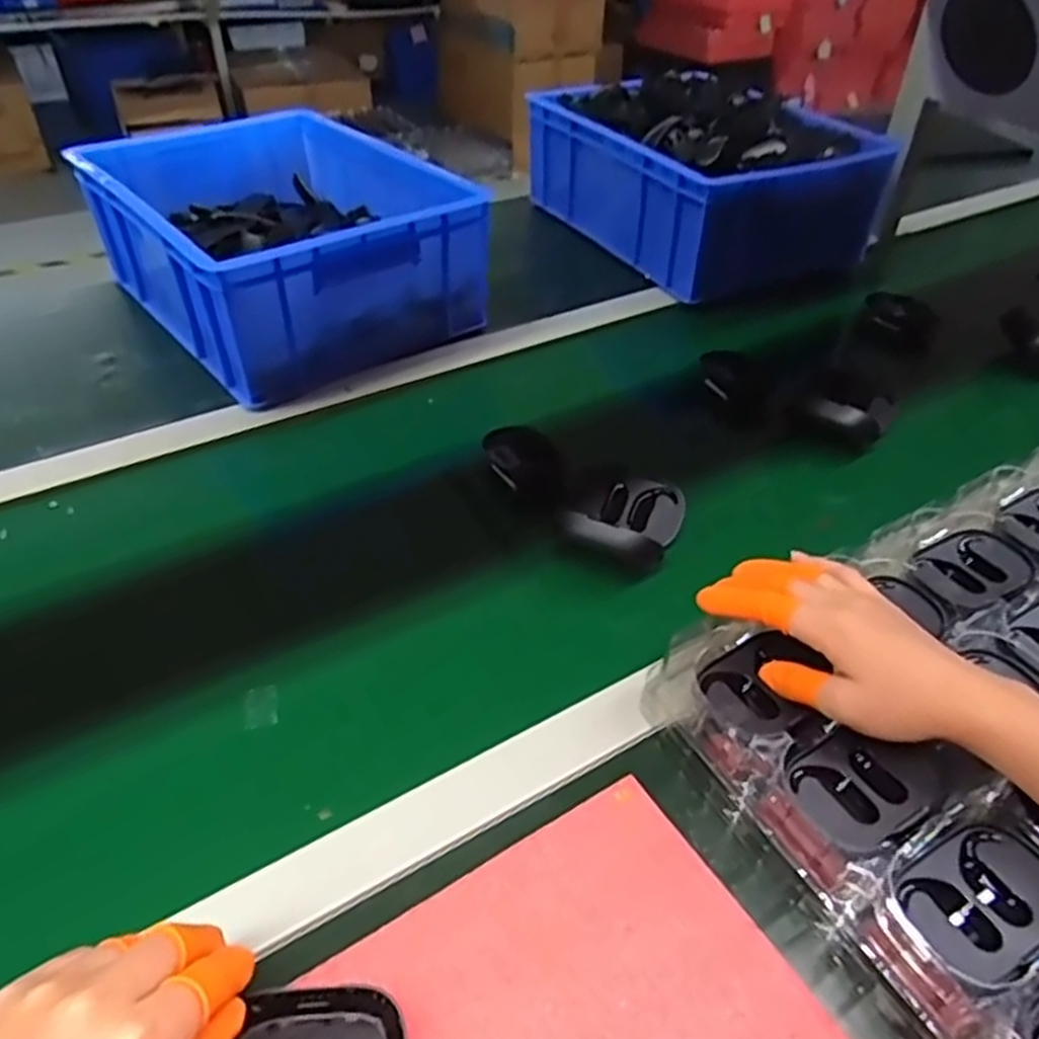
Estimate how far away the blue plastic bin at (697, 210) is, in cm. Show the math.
Edge pixels: (528, 176), (876, 212)
Physical size: about 46.3 cm
Size in the image = sqrt((876 - 528)^2 + (212 - 176)^2) = 350 px
Focal length: about 800 px
Depth = focal length * physical size / size in the image = 800 * 46.3 / 350 = 105.8 cm
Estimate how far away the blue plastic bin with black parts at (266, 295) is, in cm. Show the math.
Edge pixels: (87, 208), (491, 208)
Physical size: about 44.6 cm
Size in the image = 491 - 87 = 404 px
Depth = focal length * physical size / size in the image = 800 * 44.6 / 404 = 88.3 cm
